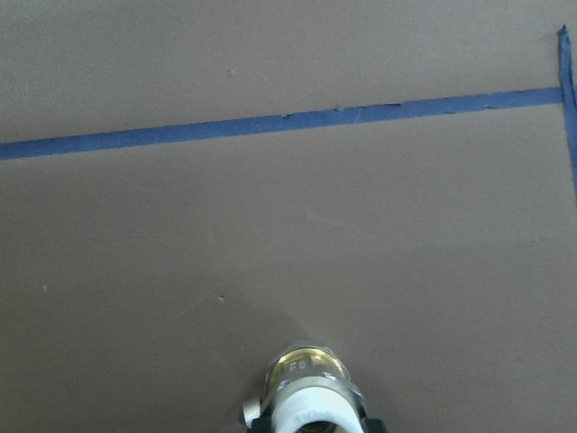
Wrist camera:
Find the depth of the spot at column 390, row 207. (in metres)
0.242 metres

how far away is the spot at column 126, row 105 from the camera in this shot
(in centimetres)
24.7 centimetres

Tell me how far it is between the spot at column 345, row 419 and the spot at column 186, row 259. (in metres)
0.124 metres

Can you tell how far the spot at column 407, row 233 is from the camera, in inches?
9.5 inches

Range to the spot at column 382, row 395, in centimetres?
23.6 centimetres

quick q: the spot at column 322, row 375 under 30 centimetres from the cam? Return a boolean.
true

